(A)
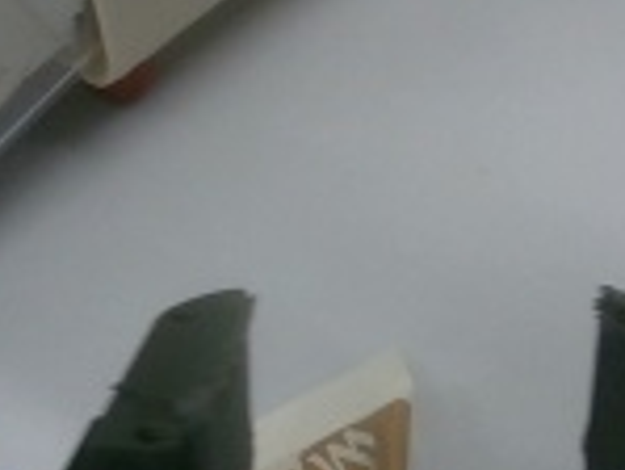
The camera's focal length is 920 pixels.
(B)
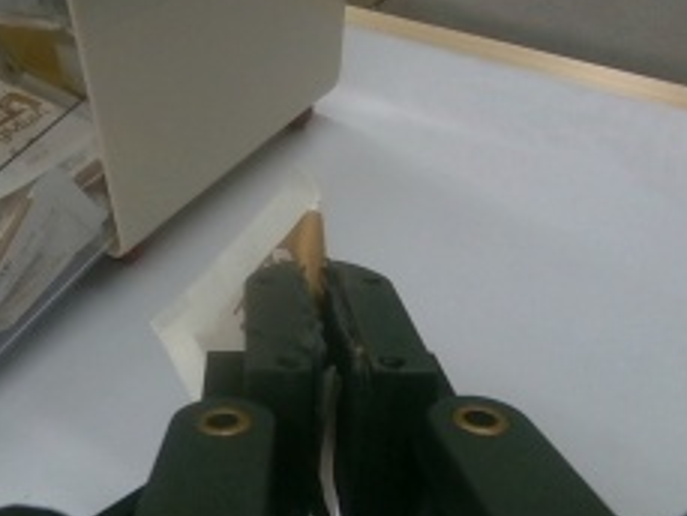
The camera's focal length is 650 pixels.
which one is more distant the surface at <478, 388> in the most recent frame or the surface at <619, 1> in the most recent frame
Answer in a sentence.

Depth comparison of the surface at <478, 388> in the most recent frame and the surface at <619, 1> in the most recent frame: the farther is the surface at <619, 1> in the most recent frame.

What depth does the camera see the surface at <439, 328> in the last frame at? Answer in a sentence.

The z-distance from the camera to the surface at <439, 328> in the last frame is 24.4 cm.

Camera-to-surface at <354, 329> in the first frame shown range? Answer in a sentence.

The surface at <354, 329> in the first frame shown has a depth from the camera of 17.0 cm.

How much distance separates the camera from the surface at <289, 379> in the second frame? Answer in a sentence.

The scene depth at the surface at <289, 379> in the second frame is 7.8 cm.

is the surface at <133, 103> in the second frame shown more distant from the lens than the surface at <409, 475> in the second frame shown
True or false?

true

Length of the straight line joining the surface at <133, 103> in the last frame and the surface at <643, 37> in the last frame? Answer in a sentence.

The distance of the surface at <133, 103> in the last frame from the surface at <643, 37> in the last frame is about 191.0 cm.

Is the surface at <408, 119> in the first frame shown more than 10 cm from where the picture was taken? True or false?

true

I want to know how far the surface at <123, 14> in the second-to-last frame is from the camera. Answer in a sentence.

The distance from the camera to the surface at <123, 14> in the second-to-last frame is 18.5 cm.

